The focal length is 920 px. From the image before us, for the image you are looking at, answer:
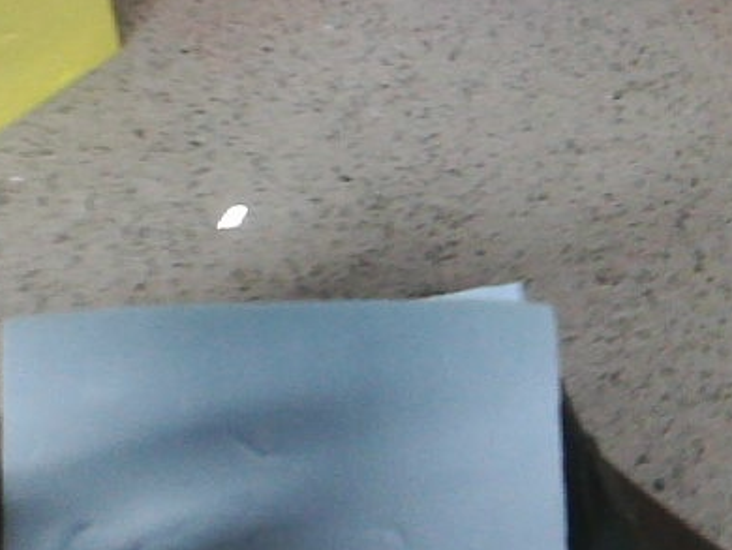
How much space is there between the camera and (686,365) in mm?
261

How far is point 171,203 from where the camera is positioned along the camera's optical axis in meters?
0.26

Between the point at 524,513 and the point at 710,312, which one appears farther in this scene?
the point at 710,312

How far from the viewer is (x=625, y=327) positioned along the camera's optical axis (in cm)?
26.2

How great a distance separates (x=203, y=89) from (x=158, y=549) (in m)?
0.20

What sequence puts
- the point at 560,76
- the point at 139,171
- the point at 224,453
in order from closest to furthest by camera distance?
the point at 224,453
the point at 139,171
the point at 560,76

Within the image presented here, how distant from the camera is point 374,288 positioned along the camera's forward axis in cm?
25.6

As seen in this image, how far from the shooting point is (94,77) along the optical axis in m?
0.26

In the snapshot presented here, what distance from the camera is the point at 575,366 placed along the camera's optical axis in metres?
0.26

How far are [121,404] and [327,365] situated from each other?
0.070ft

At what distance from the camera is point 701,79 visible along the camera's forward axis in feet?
0.95

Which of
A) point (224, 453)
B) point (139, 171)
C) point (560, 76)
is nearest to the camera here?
point (224, 453)

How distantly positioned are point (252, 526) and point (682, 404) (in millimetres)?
192

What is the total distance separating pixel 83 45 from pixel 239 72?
4.5 centimetres

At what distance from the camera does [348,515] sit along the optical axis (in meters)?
0.09

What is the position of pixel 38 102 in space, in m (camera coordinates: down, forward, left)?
(-0.049, 0.257, 0.093)

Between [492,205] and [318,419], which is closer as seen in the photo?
[318,419]

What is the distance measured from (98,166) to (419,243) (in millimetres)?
93

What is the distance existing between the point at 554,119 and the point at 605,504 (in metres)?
0.20

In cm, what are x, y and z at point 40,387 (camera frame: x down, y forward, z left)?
(1.1, 9.1, 3.3)

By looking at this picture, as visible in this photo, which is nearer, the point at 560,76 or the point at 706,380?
the point at 706,380

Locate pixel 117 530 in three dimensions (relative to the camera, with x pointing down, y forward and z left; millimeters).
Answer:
(25, 90, 25)

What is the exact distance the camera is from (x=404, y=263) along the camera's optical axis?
25.9 cm
